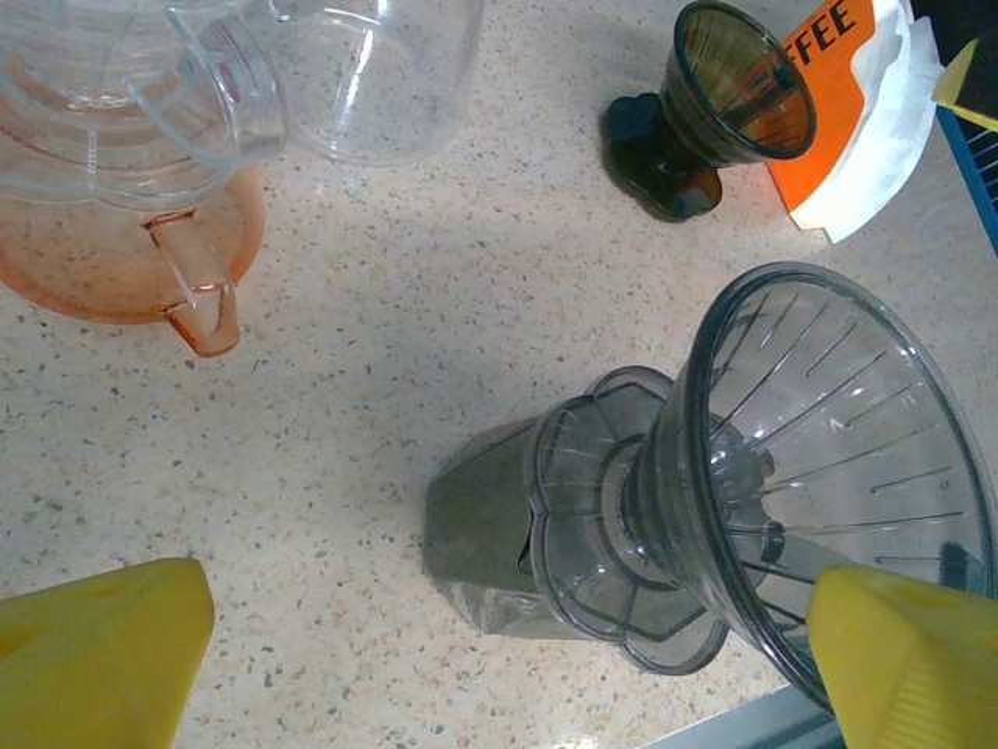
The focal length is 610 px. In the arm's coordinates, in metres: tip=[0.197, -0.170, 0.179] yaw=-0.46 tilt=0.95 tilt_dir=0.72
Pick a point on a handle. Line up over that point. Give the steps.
Handle: at (206, 320)
Where the gripper would land: (304, 603)
Error right in the image ~ -0.052 m
Error up in the image ~ 0.082 m
Image right, in the arm's axes = (cos(yaw), sin(yaw)) = (cos(-0.46), sin(-0.46)) = (0.896, -0.444)
Image up, in the arm's axes = (-sin(yaw), cos(yaw)) = (0.444, 0.896)
Move = error right * image right + error up * image up = -0.052 * (0.896, -0.444) + 0.082 * (0.444, 0.896) = (-0.010, 0.097) m
New position = tip + move = (0.197, -0.170) + (-0.010, 0.097) = (0.187, -0.073) m
Distance to move = sqrt((-0.010)**2 + 0.097**2) = 0.098 m
Already lined up (within 0.02 m)? 0.098 >= 0.02, so no
